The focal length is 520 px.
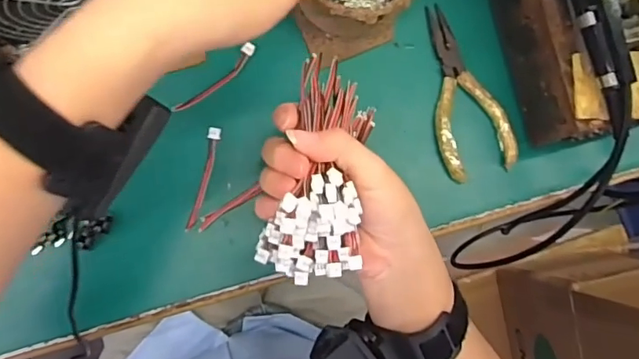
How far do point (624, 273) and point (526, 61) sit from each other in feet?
1.715

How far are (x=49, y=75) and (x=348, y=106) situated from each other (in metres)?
0.168

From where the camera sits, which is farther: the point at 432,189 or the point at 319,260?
the point at 432,189

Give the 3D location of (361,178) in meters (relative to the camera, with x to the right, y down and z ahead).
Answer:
(0.024, -0.001, 0.290)

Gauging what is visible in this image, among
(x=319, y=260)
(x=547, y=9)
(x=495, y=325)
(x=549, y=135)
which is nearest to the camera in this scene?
(x=319, y=260)

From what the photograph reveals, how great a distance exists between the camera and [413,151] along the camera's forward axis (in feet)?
1.285

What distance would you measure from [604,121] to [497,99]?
0.273 ft

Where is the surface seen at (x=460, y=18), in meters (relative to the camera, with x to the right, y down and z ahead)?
(0.109, -0.124, 0.398)

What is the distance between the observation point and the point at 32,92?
0.620ft

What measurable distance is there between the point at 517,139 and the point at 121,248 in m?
0.342

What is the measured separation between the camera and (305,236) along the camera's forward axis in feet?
0.943

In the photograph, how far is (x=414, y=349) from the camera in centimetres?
32.7

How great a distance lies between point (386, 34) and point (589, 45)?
139 mm

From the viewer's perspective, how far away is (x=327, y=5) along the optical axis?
1.135 ft

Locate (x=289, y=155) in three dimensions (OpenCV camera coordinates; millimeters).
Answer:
(-17, -13, 283)

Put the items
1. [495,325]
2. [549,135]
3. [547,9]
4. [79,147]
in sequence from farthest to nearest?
[495,325] → [549,135] → [547,9] → [79,147]

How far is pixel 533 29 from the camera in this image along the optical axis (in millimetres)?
342

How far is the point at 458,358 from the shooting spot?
0.347 meters

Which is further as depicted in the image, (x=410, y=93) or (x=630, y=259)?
(x=630, y=259)

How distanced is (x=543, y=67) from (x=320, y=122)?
158mm

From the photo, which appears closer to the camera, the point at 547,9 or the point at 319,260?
the point at 319,260

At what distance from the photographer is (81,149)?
0.678 ft

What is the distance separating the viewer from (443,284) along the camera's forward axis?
33.0 centimetres
